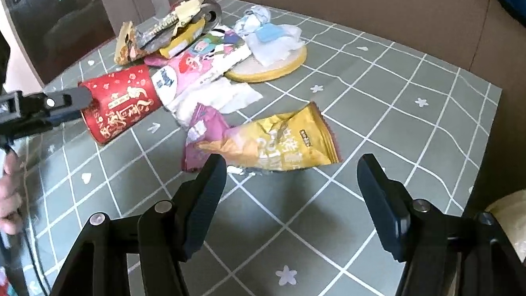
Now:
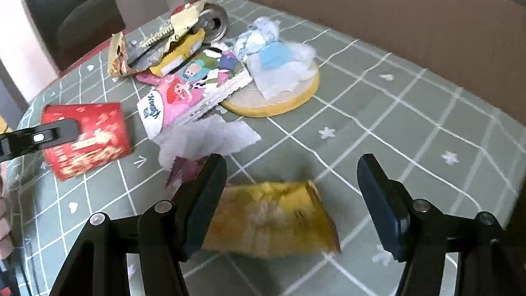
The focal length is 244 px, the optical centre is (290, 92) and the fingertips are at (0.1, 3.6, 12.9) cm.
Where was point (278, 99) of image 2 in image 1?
[275, 66]
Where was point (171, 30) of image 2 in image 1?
[176, 19]
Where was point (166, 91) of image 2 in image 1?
[178, 64]
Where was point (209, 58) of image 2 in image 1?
[214, 37]
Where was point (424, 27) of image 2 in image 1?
[390, 6]
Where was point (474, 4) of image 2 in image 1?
out of view
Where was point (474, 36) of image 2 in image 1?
[433, 9]
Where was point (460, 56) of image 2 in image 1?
[423, 28]
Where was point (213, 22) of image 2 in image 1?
[210, 15]
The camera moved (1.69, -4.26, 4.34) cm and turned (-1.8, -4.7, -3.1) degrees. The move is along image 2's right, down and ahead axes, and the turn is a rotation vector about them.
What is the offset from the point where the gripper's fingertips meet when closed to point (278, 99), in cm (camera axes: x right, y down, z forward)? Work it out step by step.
In image 1: (275, 66)
Lens distortion: small
Corrected for the turn = (275, 66) rotated by (1.8, 4.7, 3.1) degrees = (297, 58)
Parallax in y = 58 − 99 = -41 px
Pixels from centre = 58 − 92 = -34 px
Depth = (focal length × move down − pixels from centre × move ahead) ÷ parallax = (244 × (-4.26) − (-34) × 4.34) ÷ (-41) = (-1039.44 − (-147.56)) ÷ (-41) = -891.88 ÷ (-41) = 21.8 cm
Right of the camera = (x − centre x) × depth ÷ focal length = (278 − 290) × 21.8 ÷ 244 = -1.1 cm
Down from the camera = (y − centre y) × depth ÷ focal length = (99 − 92) × 21.8 ÷ 244 = 0.6 cm
From the fingertips = (right, down, depth) − fingertips = (-1.1, 0.6, 21.8) − (0.1, 3.6, 12.9) = (-1.2, -3.0, 8.9) cm
Between the fingers? no
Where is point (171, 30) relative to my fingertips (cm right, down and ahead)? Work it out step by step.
In image 1: (176, 19)
Lens distortion: large, but it mostly cancels out here
Corrected for the turn = (176, 19) rotated by (1.8, 4.7, 3.1) degrees = (203, 8)
Parallax in x = 203 − 171 = 32 px
Pixels from centre = 203 − 290 = -87 px
Depth = (focal length × move right − pixels from centre × move ahead) ÷ parallax = (244 × 1.69 − (-87) × 4.34) ÷ 32 = (412.36 − (-377.58)) ÷ 32 = 789.94 ÷ 32 = 24.7 cm
Right of the camera ≈ -13.5 cm
Down from the camera ≈ -7.0 cm
From the fingertips = (right, down, depth) − fingertips = (-13.5, -7.0, 24.7) − (0.1, 3.6, 12.9) = (-13.6, -10.6, 11.8) cm
Between the fingers? no
